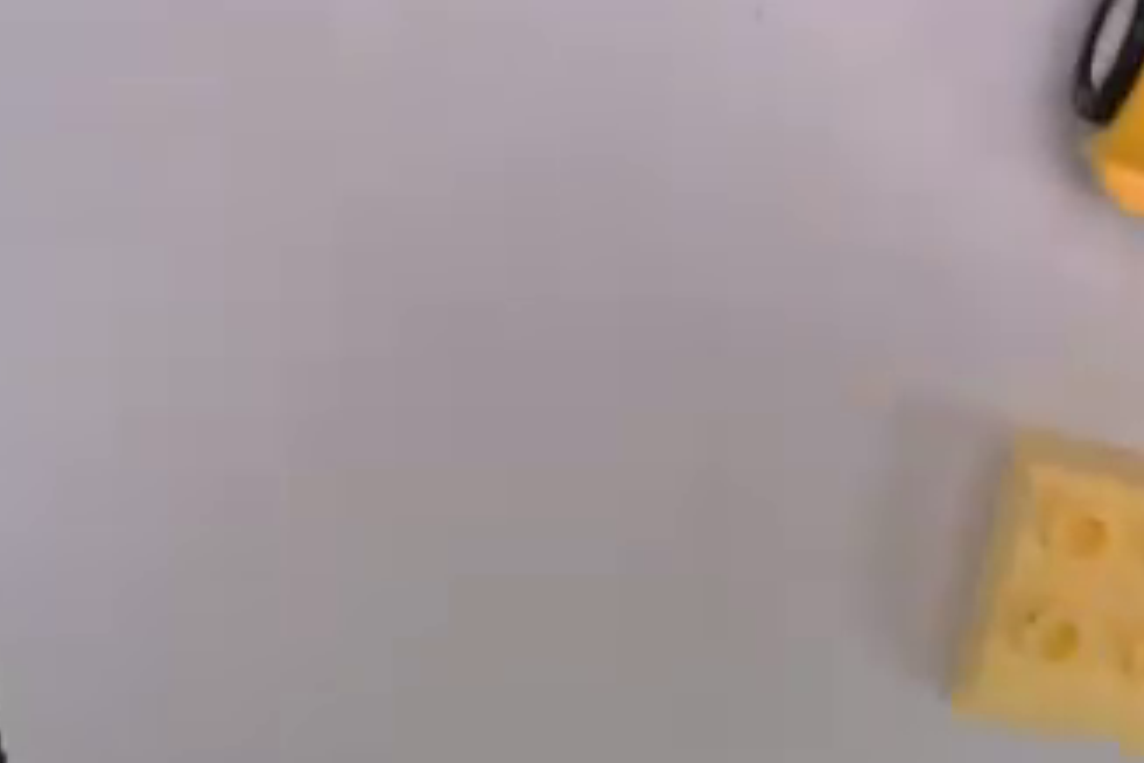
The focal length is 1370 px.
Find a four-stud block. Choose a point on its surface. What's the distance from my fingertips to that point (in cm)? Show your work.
Where the fingertips would meet: pixel (653, 698), depth ≈ 9.5 cm
Four-stud block: pixel (1103, 593), depth ≈ 20.2 cm
Ahead = object depth - fingertip depth = 20.2 - 9.5 = 10.7 cm
Right of the fingertips ≈ 6.7 cm
Down from the fingertips ≈ 2.4 cm
Distance = √(ahead² + right² + down²) = √(10.7² + 6.7² + 2.4²) = 12.9 cm
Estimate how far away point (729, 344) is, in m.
0.224
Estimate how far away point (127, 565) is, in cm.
23.8
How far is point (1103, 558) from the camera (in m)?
0.200
